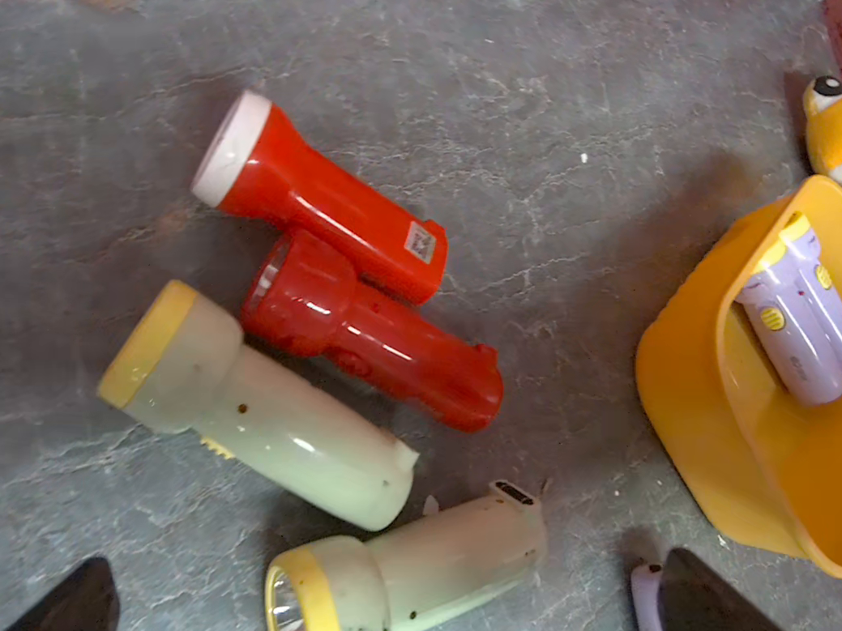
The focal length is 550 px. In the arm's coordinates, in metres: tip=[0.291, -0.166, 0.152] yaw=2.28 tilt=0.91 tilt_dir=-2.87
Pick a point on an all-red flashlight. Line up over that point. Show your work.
All-red flashlight: pixel (374, 337)
Where the gripper would land: (216, 519)
Error right in the picture ≈ 0.050 m
Error up in the picture ≈ 0.065 m
Picture right, in the arm's axes = (cos(yaw), sin(yaw)) = (cos(2.28), sin(2.28)) = (-0.651, 0.759)
Picture up, in the arm's axes = (-sin(yaw), cos(yaw)) = (-0.759, -0.651)
Move = error right × picture right + error up × picture up = 0.050 × (-0.651, 0.759) + 0.065 × (-0.759, -0.651) = (-0.082, -0.004) m
Target = tip + move = (0.291, -0.166) + (-0.082, -0.004) = (0.209, -0.170) m
Distance to move = √((-0.082)² + (-0.004)²) = 0.082 m
Already lined up (within 0.02 m)? 0.082 ≥ 0.02, so no
